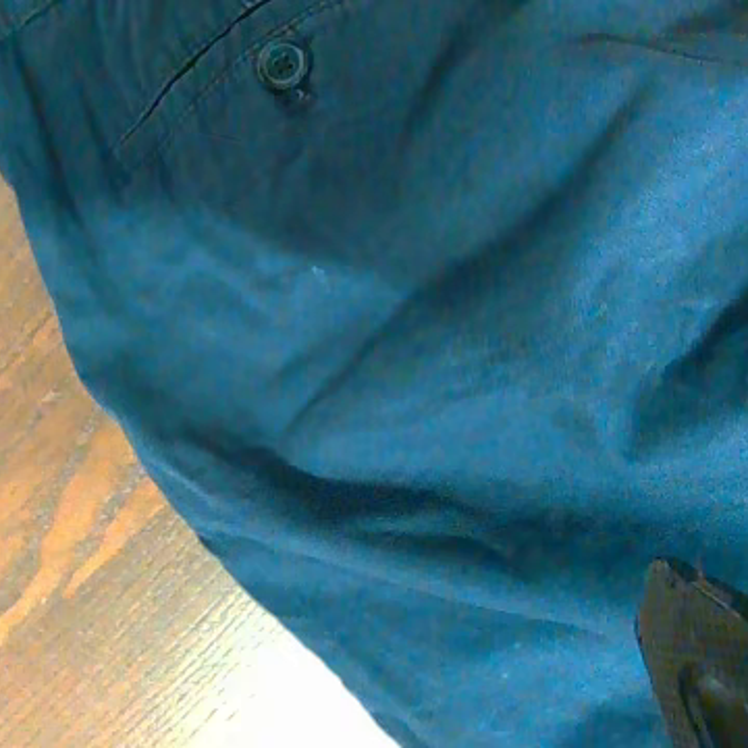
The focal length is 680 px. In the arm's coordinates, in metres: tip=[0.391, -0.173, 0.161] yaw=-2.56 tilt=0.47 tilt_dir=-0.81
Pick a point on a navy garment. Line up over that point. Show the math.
Navy garment: at (508, 260)
Going straight down, the gripper lands at: (337, 494)
Error right in the picture ≈ 0.048 m
Error up in the picture ≈ 0.067 m
Picture right, in the arm's axes = (cos(yaw), sin(yaw)) = (cos(-2.56), sin(-2.56)) = (-0.836, -0.549)
Picture up, in the arm's axes = (-sin(yaw), cos(yaw)) = (0.549, -0.836)
Move = error right * picture right + error up * picture up = 0.048 * (-0.836, -0.549) + 0.067 * (0.549, -0.836) = (-0.003, -0.082) m
New position = tip + move = (0.391, -0.173) + (-0.003, -0.082) = (0.388, -0.255) m
Distance to move = sqrt((-0.003)^2 + (-0.082)^2) = 0.082 m
Already lined up (within 0.02 m)? 0.082 >= 0.02, so no
